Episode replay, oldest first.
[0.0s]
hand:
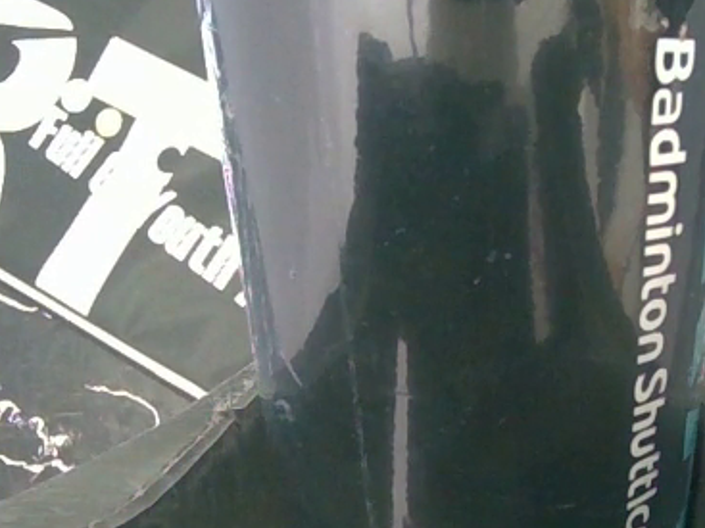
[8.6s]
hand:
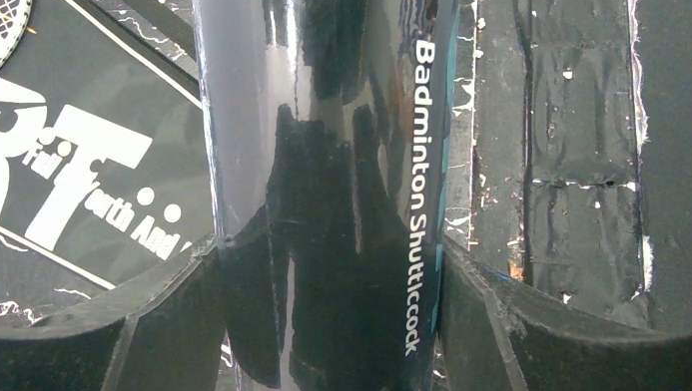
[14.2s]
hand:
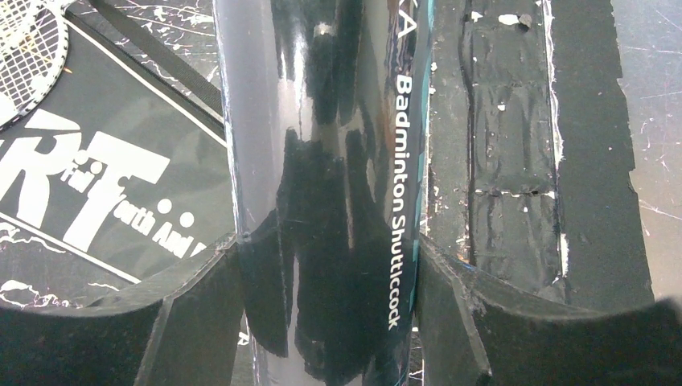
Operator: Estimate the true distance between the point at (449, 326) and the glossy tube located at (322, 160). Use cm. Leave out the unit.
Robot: 5.5
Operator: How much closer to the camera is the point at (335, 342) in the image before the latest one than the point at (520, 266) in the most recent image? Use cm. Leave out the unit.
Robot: 15.6
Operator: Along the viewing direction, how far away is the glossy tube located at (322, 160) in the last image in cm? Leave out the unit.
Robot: 9.4
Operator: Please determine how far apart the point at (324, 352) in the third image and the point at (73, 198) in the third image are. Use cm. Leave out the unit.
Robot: 31.4
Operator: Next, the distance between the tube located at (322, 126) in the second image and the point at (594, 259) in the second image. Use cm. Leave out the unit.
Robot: 23.5
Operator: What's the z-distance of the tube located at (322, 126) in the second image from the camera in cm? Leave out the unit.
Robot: 9.1
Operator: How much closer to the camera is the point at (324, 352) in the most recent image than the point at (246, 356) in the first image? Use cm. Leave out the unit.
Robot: 19.9
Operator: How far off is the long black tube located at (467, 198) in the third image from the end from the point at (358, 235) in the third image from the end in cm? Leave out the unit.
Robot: 1.3
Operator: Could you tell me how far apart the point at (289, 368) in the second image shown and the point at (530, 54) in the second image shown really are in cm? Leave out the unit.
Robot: 27.9
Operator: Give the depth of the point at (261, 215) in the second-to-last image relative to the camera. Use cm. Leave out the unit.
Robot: 10.0
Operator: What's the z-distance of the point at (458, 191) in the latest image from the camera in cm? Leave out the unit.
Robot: 28.9
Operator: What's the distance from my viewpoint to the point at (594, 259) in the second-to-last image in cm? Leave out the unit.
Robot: 26.1
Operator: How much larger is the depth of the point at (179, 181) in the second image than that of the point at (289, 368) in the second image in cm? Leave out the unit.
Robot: 18.9
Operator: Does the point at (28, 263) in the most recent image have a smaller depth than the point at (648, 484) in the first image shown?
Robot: Nope.
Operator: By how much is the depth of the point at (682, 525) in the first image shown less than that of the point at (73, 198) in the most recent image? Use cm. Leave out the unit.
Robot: 19.9
